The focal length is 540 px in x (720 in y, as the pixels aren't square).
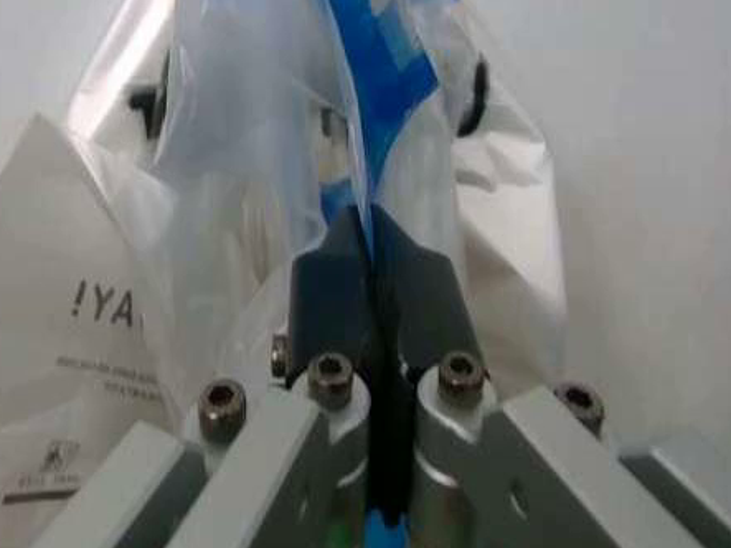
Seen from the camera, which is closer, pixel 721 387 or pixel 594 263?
pixel 594 263

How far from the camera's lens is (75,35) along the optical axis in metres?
0.256

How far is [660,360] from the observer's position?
0.505 m

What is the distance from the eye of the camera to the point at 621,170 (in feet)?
1.375

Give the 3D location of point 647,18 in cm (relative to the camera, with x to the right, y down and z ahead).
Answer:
(19.8, -13.5, 38.6)

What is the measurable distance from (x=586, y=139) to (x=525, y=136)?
14.5cm

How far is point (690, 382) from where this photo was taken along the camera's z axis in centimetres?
53.1

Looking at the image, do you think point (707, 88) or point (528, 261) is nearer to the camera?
point (528, 261)

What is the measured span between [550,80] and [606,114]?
2.23 inches

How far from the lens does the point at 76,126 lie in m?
0.259

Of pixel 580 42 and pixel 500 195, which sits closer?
pixel 500 195

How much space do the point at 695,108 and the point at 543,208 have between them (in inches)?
9.41

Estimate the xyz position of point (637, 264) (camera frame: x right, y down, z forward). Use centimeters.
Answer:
(22.1, -0.6, 45.6)

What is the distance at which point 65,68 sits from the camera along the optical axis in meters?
0.259

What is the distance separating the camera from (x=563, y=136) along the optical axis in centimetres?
39.0

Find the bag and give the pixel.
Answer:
(286, 119)

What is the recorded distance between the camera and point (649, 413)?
0.522 metres
